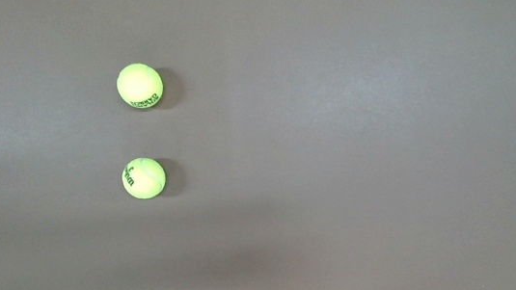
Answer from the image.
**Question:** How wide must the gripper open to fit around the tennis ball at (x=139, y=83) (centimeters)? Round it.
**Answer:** 7 centimetres

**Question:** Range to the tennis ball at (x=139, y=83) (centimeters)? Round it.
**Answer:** 57 centimetres

